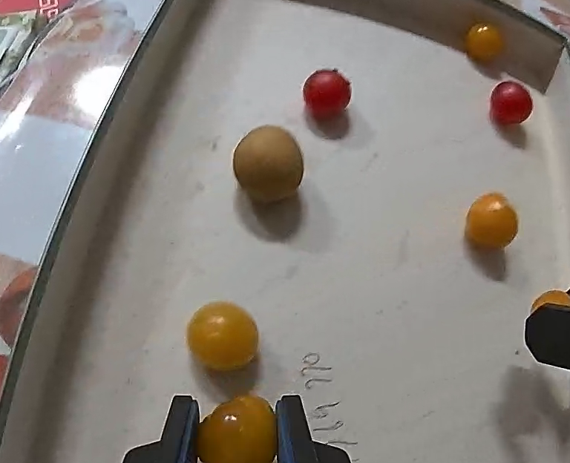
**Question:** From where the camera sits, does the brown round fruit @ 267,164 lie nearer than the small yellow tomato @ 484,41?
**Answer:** yes

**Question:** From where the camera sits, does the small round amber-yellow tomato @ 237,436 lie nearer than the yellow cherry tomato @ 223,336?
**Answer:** yes

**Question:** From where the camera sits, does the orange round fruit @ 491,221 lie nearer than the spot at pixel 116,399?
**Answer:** no

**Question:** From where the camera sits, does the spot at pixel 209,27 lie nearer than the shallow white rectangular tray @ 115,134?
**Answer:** no

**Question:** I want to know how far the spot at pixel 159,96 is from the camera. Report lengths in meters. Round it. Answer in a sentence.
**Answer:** From the viewpoint of this photo, the spot at pixel 159,96 is 0.18 m away.

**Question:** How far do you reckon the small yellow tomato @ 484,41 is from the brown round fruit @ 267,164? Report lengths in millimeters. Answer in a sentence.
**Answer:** The distance from the small yellow tomato @ 484,41 to the brown round fruit @ 267,164 is 162 mm.

